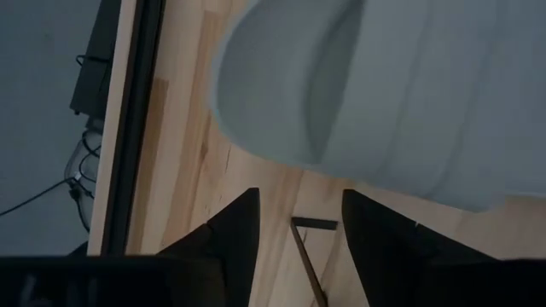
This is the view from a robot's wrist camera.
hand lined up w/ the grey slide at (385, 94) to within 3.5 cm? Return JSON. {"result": false}
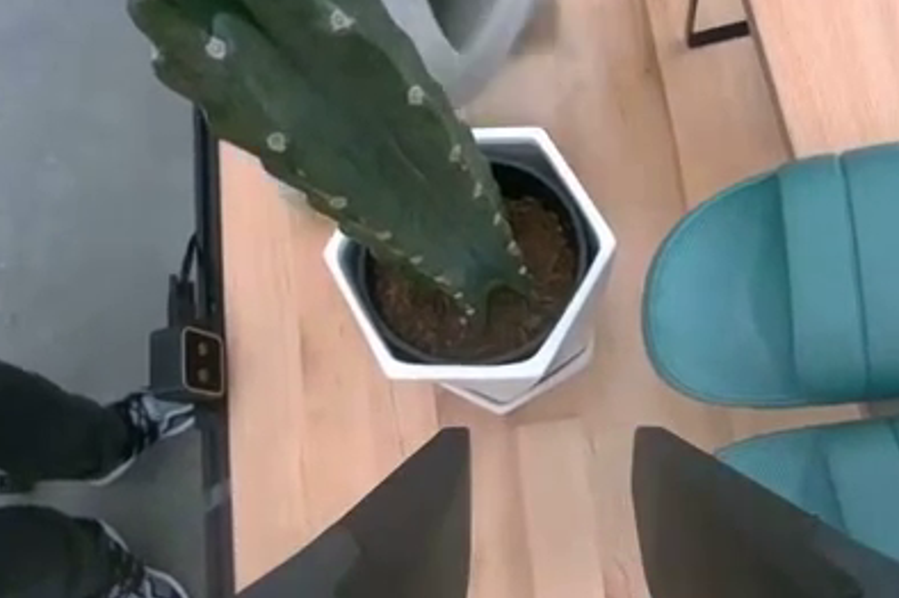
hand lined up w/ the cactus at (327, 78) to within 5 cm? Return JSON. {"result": false}
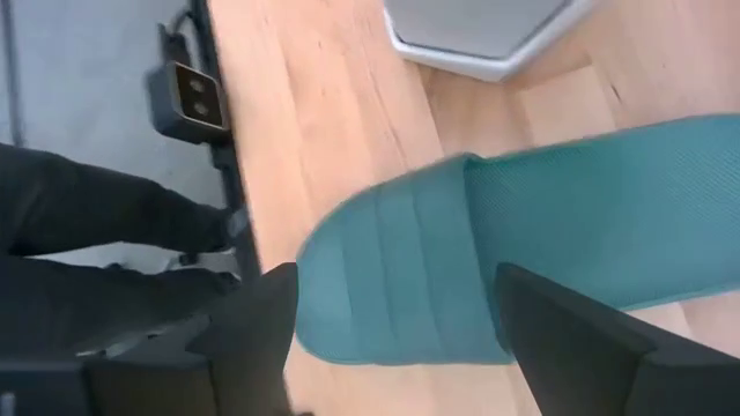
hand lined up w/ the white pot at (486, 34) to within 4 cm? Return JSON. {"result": false}
